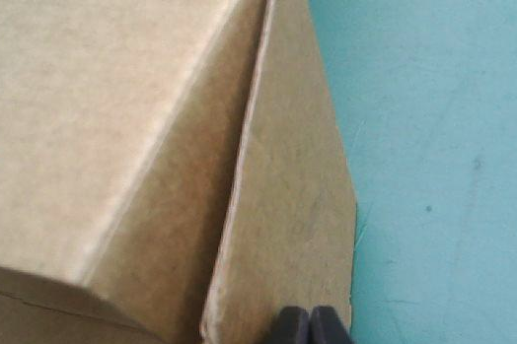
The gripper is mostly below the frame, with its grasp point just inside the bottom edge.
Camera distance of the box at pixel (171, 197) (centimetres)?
approx. 9 cm
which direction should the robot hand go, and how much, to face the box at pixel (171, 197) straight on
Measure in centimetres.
3 cm left, then 4 cm up
